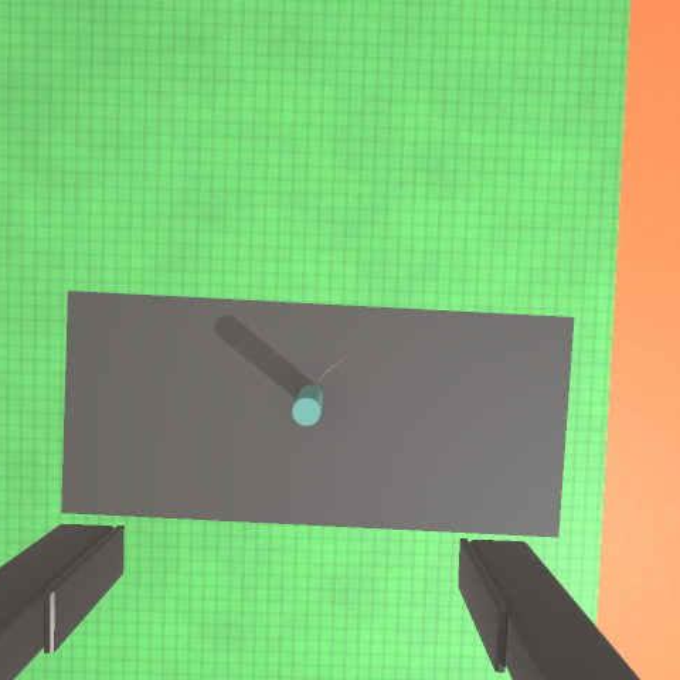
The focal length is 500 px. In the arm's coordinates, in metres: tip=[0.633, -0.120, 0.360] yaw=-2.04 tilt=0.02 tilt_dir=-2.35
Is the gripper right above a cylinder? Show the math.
Cylinder: at (308, 405)
Spot straight below the gripper: (322, 376)
Error right in the picture ≈ -0.010 m
Error up in the picture ≈ -0.014 m
Picture right, in the arm's axes = (cos(yaw), sin(yaw)) = (cos(-2.04), sin(-2.04)) = (-0.452, -0.892)
Picture up, in the arm's axes = (-sin(yaw), cos(yaw)) = (0.892, -0.452)
Move = error right * picture right + error up * picture up = -0.010 * (-0.452, -0.892) + (-0.014) * (0.892, -0.452) = (-0.008, 0.015) m
New position = tip + move = (0.633, -0.120) + (-0.008, 0.015) = (0.625, -0.105) m
Length of the move = sqrt((-0.008)^2 + 0.015^2) = 0.017 m
Lined up (within 0.02 m)? 0.017 < 0.02, so yes
